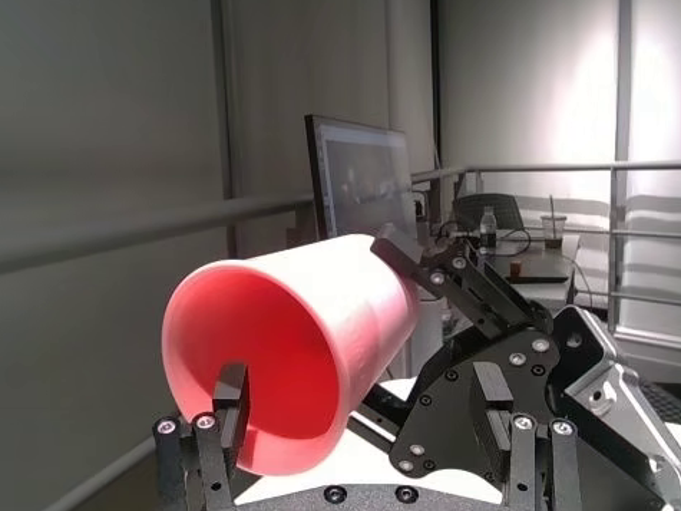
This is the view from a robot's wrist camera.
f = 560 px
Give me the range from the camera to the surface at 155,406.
~1.15 metres

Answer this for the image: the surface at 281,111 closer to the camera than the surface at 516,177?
yes

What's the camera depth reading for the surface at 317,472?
~0.58 metres

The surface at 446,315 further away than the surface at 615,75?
no

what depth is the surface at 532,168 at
~2.93 metres

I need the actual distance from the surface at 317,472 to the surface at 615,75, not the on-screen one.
~2.67 metres

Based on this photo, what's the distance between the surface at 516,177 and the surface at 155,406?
~2.40 metres

